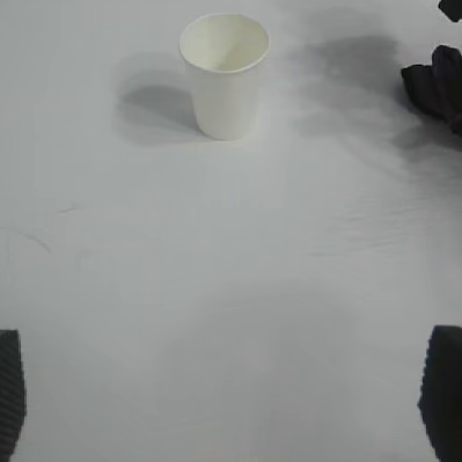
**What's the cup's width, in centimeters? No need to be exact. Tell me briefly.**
It measures about 5 cm.

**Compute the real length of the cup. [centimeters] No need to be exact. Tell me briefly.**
I make the cup about 10 cm.

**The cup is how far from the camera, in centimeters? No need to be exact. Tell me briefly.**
It's 50 cm away.

